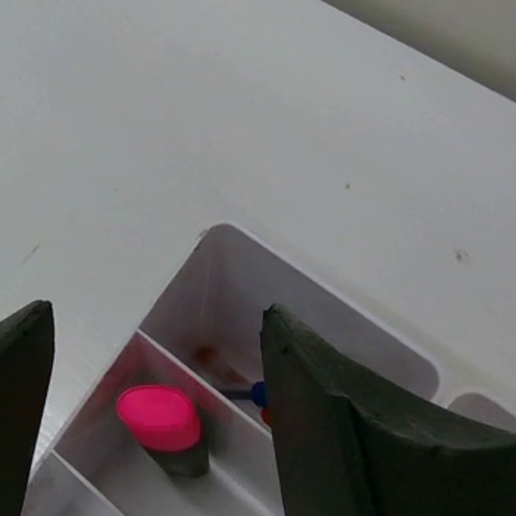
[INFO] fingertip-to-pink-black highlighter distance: 5.8 centimeters
